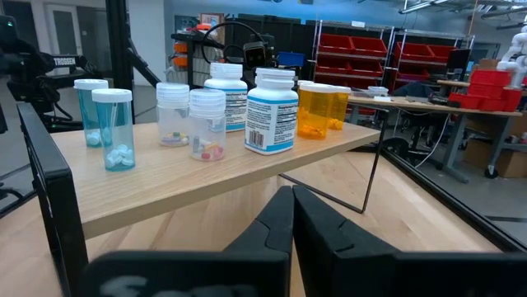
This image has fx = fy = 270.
Suppose the image is rotated so its left edge becomes the top edge. Would the bottle at (272,99) be above or below the white cap at (103,95)?
Answer:
Below
If a scanner bar swept this photo starting at its right side, which would it pass over sooner, the bottle at (272,99) or the white cap at (103,95)?
Answer:
The bottle
